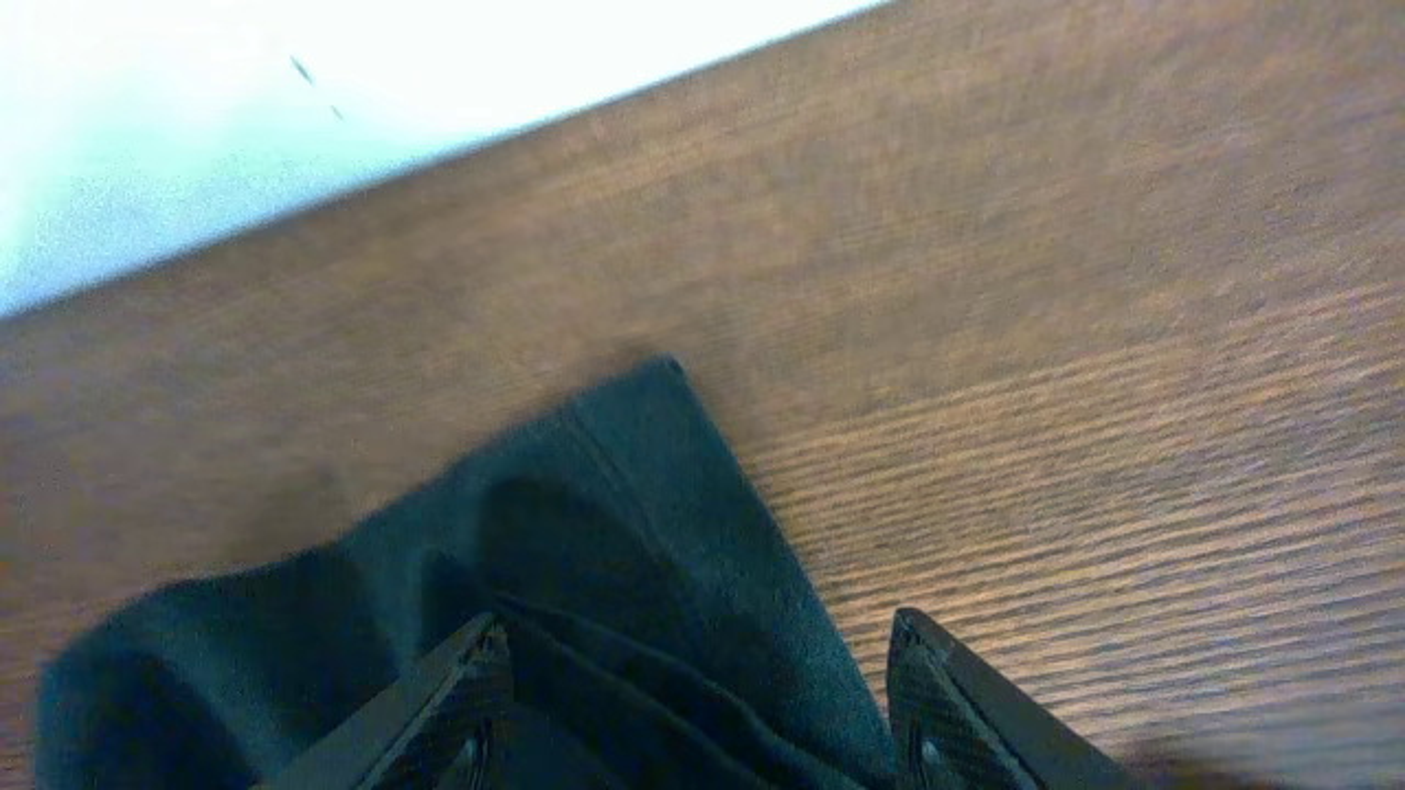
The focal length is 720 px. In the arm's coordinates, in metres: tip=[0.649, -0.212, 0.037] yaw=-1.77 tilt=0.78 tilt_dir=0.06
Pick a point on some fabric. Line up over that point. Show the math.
Fabric: pixel (593, 529)
Where the gripper would land: (742, 640)
Offset right in the image ~ -0.028 m
Offset up in the image ~ 0.020 m
Image right, in the arm's axes = (cos(yaw), sin(yaw)) = (cos(-1.77), sin(-1.77)) = (-0.198, -0.980)
Image up, in the arm's axes = (-sin(yaw), cos(yaw)) = (0.980, -0.198)
Move = offset right * image right + offset up * image up = -0.028 * (-0.198, -0.980) + 0.020 * (0.980, -0.198) = (0.025, 0.023) m
Target = tip + move = (0.649, -0.212) + (0.025, 0.023) = (0.674, -0.189) m
Length of the move = sqrt(0.025**2 + 0.023**2) = 0.034 m
Lined up to begin with (within 0.02 m)? 0.034 >= 0.02, so no
